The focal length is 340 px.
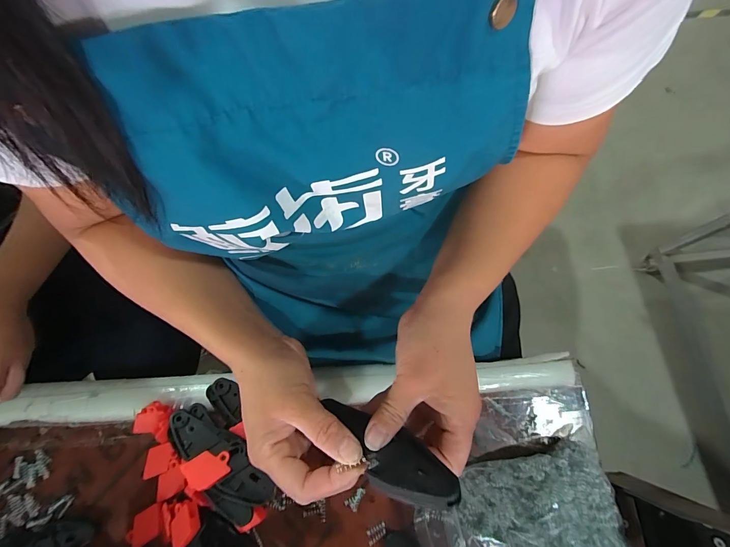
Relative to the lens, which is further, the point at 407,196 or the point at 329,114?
the point at 407,196

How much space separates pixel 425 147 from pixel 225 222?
0.120 m

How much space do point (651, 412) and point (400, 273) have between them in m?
1.230

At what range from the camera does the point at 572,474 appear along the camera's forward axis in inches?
13.43

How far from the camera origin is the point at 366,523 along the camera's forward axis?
37.4cm

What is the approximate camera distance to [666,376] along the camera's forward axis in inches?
44.09

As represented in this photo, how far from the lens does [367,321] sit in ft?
1.382

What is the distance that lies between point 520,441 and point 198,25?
1.528 feet

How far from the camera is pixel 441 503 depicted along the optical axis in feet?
0.639

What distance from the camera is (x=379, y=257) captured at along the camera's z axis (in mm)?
338

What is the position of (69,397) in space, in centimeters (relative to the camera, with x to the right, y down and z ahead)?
(-35.4, 14.9, 41.2)

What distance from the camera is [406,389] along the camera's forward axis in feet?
0.770

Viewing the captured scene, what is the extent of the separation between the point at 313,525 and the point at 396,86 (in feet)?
1.412

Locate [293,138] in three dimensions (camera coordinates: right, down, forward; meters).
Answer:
(-0.038, -0.072, 0.182)

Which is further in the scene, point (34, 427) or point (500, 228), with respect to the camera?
point (34, 427)

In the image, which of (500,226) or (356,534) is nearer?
(500,226)

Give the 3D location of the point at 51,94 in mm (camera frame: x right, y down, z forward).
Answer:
(-124, -71, 135)

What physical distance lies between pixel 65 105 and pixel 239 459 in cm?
31.5

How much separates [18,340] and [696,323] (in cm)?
173.1

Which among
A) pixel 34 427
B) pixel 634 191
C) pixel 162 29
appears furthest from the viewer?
pixel 634 191

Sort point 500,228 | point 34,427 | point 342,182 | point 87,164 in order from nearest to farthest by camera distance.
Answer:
point 87,164 < point 342,182 < point 500,228 < point 34,427

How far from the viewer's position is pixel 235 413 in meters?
0.359

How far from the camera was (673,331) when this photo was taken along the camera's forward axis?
1.171m
